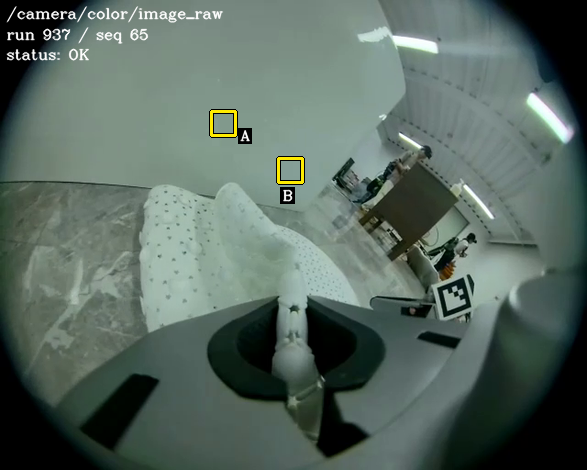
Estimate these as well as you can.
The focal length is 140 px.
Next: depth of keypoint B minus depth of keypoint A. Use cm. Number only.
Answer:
14.8
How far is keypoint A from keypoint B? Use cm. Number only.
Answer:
18.0
